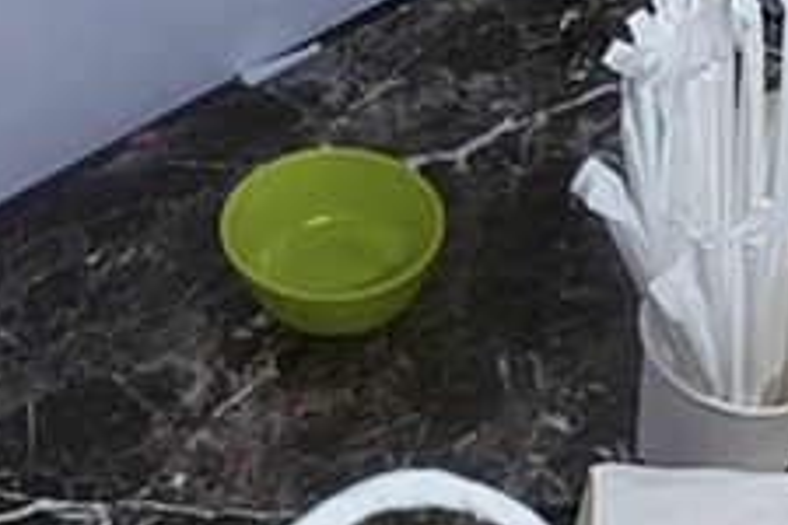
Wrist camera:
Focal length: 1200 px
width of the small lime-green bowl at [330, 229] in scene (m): 0.111
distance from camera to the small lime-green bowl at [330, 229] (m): 0.648
